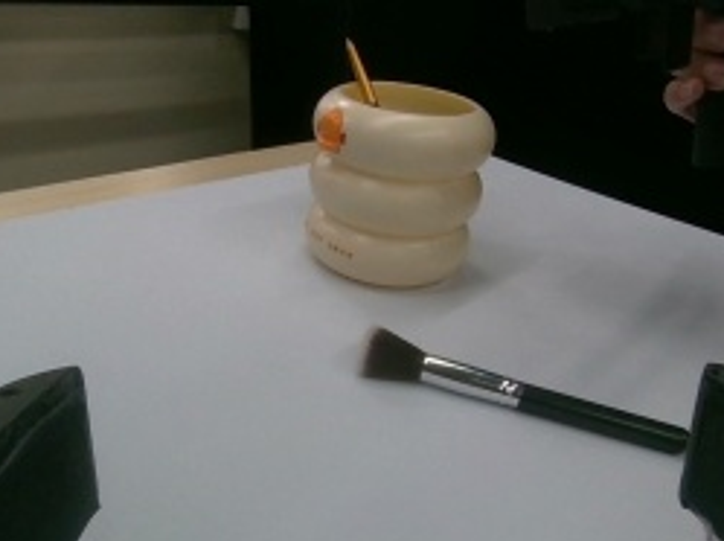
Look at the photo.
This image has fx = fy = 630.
### Based on this photo, what's the distance between the black makeup brush at (521, 391) and the cream ringed holder at (402, 181), in inches? A rough figure will do.
5in.

### Does the cream ringed holder fit in 1.5in of space side to side? (yes/no)
No.

### Say which is more distant from the camera: the black makeup brush or the cream ringed holder.
The cream ringed holder.

